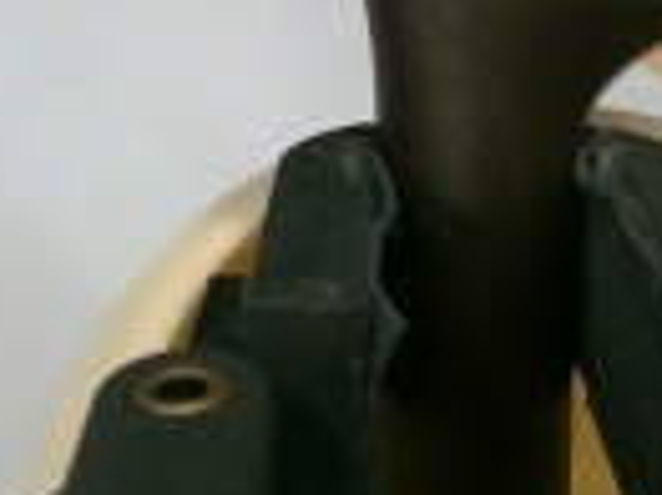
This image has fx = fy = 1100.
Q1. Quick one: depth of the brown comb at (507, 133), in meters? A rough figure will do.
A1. That's 0.09 meters.

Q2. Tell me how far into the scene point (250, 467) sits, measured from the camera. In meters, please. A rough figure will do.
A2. Somewhere near 0.06 meters.

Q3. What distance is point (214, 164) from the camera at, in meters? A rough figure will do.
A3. 0.26 meters or so.

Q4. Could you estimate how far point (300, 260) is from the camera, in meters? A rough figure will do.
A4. Roughly 0.08 meters from the viewpoint.

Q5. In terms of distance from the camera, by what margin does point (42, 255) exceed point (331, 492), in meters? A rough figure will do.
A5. Close to 0.16 meters.

